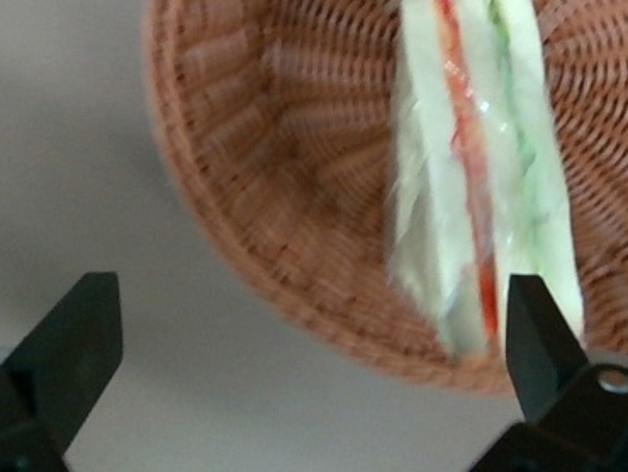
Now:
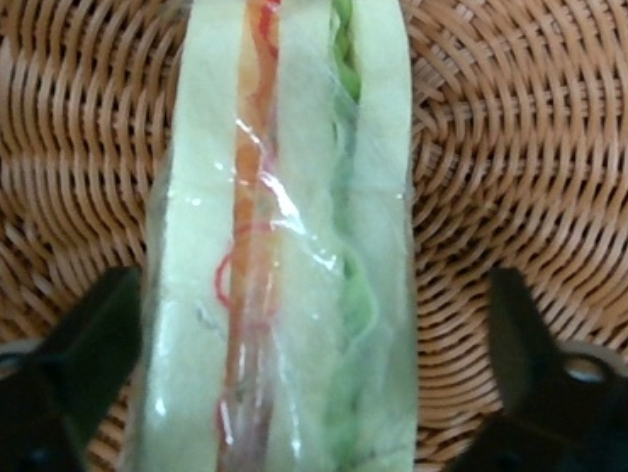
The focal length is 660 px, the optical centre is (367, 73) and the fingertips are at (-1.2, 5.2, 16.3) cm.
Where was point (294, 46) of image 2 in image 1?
[466, 18]
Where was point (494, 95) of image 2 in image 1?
[591, 29]
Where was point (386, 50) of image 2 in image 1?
[520, 12]
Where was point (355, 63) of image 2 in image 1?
[502, 22]
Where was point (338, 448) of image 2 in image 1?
[529, 215]
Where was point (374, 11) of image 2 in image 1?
out of view
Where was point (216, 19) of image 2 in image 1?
[419, 9]
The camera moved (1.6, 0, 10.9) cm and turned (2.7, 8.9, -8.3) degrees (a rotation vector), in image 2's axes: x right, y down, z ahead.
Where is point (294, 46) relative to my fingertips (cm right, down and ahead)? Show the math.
In image 1: (466, 18)
Lens distortion: small
With the camera's turn undone = (466, 18) rotated by (-2.7, -8.9, 8.3) degrees = (368, 57)
Shift in x = 368 − 294 = 74 px
Pixels from centre = 368 − 367 = 1 px
Depth = (focal length × move right − pixels from centre × move ahead) ÷ shift = (660 × 1.6 − 1 × 10.9) ÷ 74 = (1056 − 10.9) ÷ 74 = 1045.1 ÷ 74 = 14.1 cm
Right of the camera = (x − centre x) × depth ÷ focal length = (294 − 367) × 14.1 ÷ 660 = -1.6 cm
Down from the camera = (y − centre y) × depth ÷ focal length = (46 − 73) × 14.1 ÷ 660 = -0.6 cm
From the fingertips = (right, down, depth) − fingertips = (-1.6, -0.6, 14.1) − (-1.2, 5.2, 16.3) = (-0.4, -5.8, -2.2) cm
Would closing now pinch that exact spot? no
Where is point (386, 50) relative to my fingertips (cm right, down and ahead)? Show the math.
In image 1: (520, 12)
Lens distortion: small
With the camera's turn undone = (520, 12) rotated by (-2.7, -8.9, 8.3) degrees = (420, 59)
Shift in x = 420 − 386 = 34 px
Pixels from centre = 420 − 367 = 53 px
Depth = (focal length × move right − pixels from centre × move ahead) ÷ shift = (660 × 1.6 − 53 × 10.9) ÷ 34 = (1056 − 577.7) ÷ 34 = 478.3 ÷ 34 = 14.1 cm
Right of the camera = (x − centre x) × depth ÷ focal length = (386 − 367) × 14.1 ÷ 660 = 0.4 cm
Down from the camera = (y − centre y) × depth ÷ focal length = (50 − 73) × 14.1 ÷ 660 = -0.5 cm
From the fingertips = (right, down, depth) − fingertips = (0.4, -0.5, 14.1) − (-1.2, 5.2, 16.3) = (1.6, -5.7, -2.2) cm
Would closing now pinch that exact spot? no
